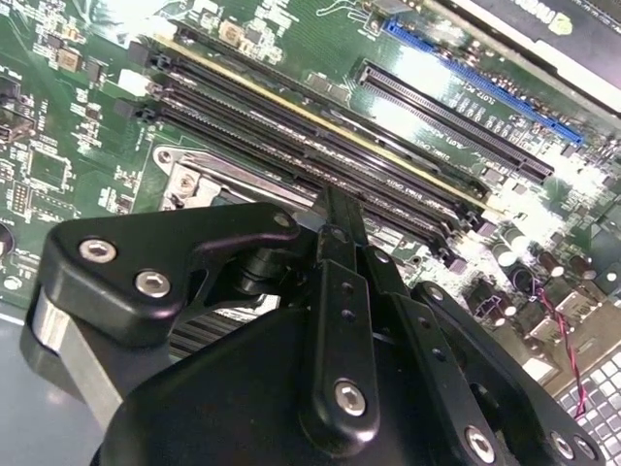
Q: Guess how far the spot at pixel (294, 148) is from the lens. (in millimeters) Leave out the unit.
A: 163
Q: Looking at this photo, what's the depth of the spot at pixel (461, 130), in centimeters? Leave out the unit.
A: 15.3
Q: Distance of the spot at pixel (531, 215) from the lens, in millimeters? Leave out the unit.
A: 179
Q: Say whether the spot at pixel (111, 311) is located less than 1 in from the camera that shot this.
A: No
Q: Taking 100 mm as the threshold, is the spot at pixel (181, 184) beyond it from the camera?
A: Yes
